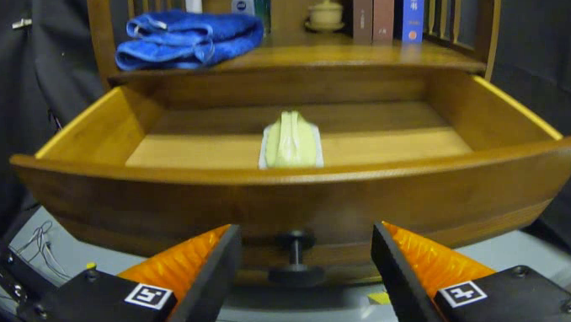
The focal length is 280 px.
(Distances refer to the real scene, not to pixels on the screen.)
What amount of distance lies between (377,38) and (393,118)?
0.585ft

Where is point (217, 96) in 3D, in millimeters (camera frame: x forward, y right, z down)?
(461, -120, -126)

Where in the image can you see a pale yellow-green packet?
(291, 141)

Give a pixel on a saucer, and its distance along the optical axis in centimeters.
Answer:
[324,28], 48.4 centimeters

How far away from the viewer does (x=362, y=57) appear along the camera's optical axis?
31.1 centimetres

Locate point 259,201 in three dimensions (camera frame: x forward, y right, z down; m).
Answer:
(0.165, -0.016, 0.028)

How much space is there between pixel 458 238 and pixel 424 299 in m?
0.150

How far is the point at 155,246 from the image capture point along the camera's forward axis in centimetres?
20.6

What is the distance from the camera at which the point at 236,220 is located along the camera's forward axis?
0.581 feet

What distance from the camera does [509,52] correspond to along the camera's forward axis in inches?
24.01

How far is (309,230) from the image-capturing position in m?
0.182

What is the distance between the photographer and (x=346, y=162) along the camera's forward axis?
0.333 meters

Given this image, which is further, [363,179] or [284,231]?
[284,231]

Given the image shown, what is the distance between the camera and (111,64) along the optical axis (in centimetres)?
31.5

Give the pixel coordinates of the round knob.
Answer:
(296, 256)

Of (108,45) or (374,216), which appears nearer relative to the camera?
(374,216)

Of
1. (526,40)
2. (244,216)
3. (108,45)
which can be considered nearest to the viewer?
(244,216)

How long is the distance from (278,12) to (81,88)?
41.79 inches

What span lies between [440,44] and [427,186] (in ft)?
1.255

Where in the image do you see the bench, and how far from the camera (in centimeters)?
(344, 55), 32.6 centimeters

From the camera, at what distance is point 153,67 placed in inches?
12.41
